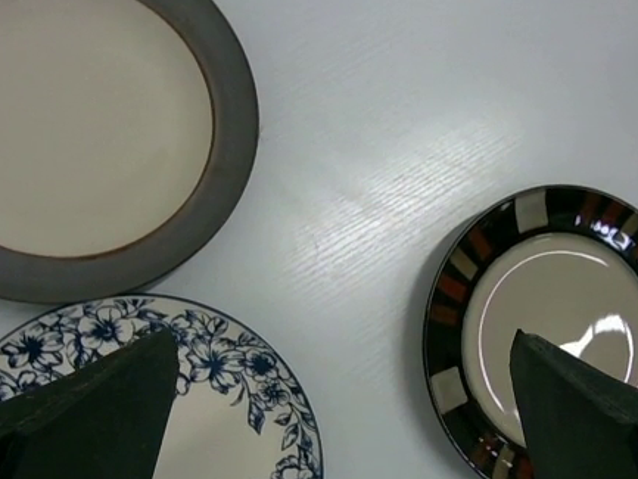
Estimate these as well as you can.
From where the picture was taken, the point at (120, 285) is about 13.3 inches away.
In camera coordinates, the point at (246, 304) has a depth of 14.7 inches.
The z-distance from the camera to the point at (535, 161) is 16.6 inches.
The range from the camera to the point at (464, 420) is 14.4 inches.
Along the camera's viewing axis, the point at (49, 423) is 3.6 inches out.
